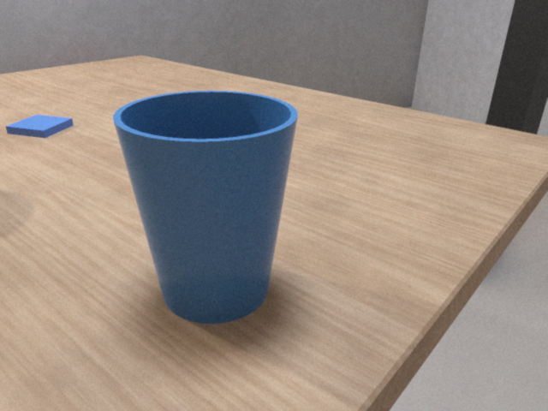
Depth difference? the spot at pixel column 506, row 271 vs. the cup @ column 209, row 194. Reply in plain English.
The difference in camera distance, the spot at pixel column 506, row 271 minus the cup @ column 209, row 194, is 166.7 cm.
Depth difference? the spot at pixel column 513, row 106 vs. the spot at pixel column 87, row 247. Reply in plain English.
The difference in camera distance, the spot at pixel column 513, row 106 minus the spot at pixel column 87, row 247, is 118.7 cm.
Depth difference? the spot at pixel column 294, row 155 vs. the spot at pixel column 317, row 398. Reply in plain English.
The difference in camera distance, the spot at pixel column 294, row 155 minus the spot at pixel column 317, row 398, is 24.5 cm.
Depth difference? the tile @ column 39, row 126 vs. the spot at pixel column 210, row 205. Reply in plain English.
The difference in camera distance, the tile @ column 39, row 126 minus the spot at pixel column 210, row 205, is 28.4 cm.
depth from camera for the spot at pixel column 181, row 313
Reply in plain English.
The camera depth at the spot at pixel column 181, row 313 is 22.5 cm.
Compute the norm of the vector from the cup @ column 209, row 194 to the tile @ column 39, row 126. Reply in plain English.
As the crow flies, the cup @ column 209, row 194 to the tile @ column 39, row 126 is 36.6 cm.
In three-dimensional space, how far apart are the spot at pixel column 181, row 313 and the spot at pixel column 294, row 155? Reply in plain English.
As the crow flies, the spot at pixel column 181, row 313 to the spot at pixel column 294, row 155 is 23.8 cm.
